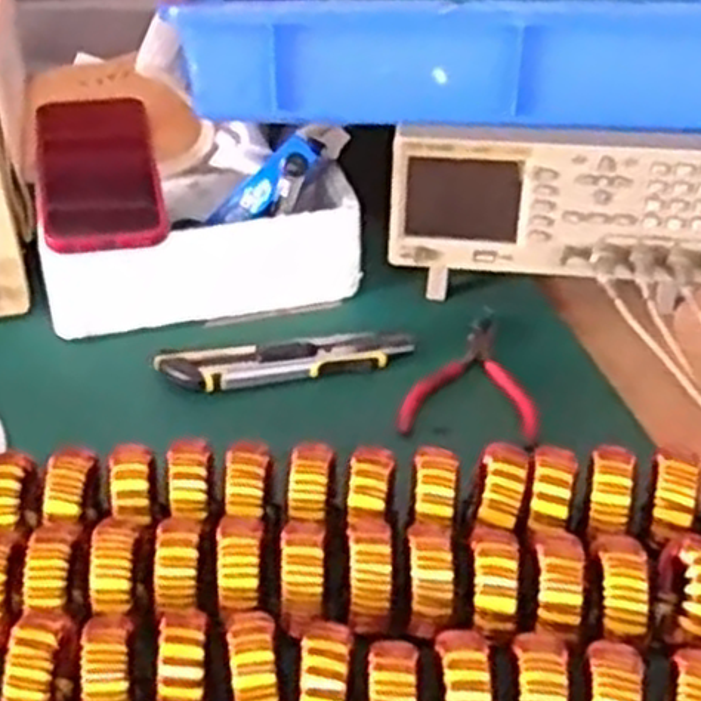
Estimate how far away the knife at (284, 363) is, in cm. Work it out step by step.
Edges: (157, 375), (413, 350)
True size parallel to the image plane: about 16.2 cm
Apparent size = sqrt((413 - 157)^2 + (375 - 350)^2) = 257 px
Focal length: about 1050 px
Distance from the camera = focal length * true size / apparent size = 1050 * 16.2 / 257 = 66.2 cm
